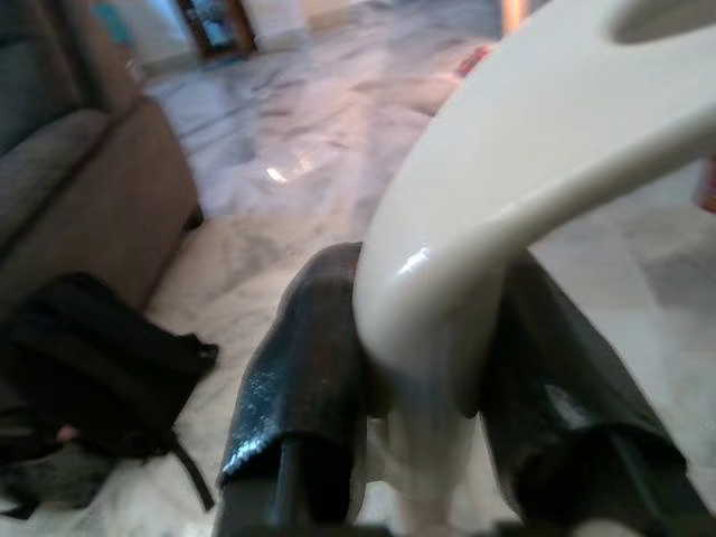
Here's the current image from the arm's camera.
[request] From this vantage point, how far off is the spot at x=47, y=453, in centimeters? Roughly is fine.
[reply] 90 centimeters.
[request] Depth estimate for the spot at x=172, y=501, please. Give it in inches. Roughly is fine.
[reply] 36 inches.
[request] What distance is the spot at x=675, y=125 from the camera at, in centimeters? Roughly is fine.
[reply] 7 centimeters.
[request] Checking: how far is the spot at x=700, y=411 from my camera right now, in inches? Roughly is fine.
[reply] 32 inches.
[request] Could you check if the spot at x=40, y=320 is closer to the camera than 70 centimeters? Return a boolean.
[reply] False
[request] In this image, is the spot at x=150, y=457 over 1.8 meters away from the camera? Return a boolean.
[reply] False
